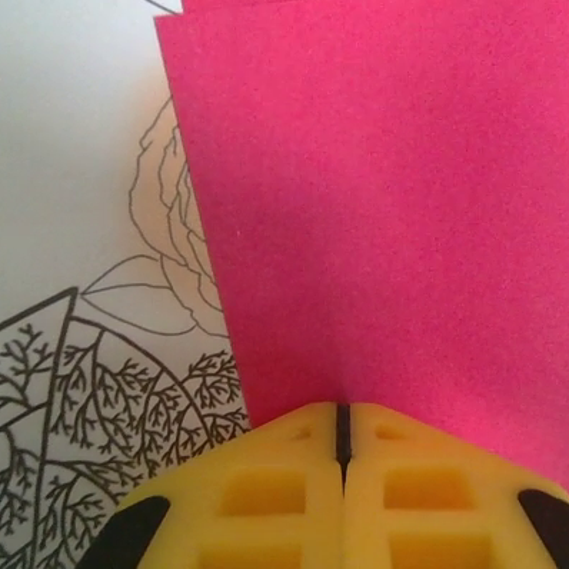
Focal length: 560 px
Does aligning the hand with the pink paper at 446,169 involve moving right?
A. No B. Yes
B. Yes
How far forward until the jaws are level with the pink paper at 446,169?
13 mm
